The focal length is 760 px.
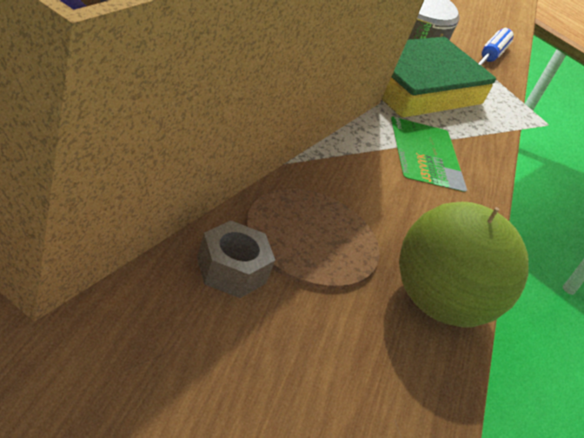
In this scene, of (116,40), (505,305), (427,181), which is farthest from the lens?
(427,181)

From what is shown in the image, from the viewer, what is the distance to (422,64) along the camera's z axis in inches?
26.70

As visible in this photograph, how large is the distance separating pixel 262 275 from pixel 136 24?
178 mm

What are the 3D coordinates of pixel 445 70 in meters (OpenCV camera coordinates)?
(0.138, -0.133, 0.683)

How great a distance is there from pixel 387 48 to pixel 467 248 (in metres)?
0.222

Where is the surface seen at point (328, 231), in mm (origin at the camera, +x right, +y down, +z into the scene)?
(25, 8, 503)

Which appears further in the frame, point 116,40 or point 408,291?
point 408,291

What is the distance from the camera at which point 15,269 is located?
37.3 cm

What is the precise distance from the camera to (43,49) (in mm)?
294

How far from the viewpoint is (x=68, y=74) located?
294 mm

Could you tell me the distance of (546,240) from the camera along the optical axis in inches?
69.35

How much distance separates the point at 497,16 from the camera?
916 millimetres

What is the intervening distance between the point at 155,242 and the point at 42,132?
0.144 m

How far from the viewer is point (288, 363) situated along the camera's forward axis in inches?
16.27

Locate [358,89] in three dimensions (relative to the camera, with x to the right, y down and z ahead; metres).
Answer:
(0.052, -0.101, 0.594)

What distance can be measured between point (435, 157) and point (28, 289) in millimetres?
361

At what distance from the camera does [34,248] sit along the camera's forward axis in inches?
14.01

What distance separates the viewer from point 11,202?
350 millimetres

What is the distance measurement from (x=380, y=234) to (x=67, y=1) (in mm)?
251

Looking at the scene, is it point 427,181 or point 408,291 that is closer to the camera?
point 408,291

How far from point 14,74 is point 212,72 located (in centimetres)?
10.7

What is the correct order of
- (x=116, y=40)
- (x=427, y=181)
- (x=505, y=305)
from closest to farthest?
(x=116, y=40) → (x=505, y=305) → (x=427, y=181)
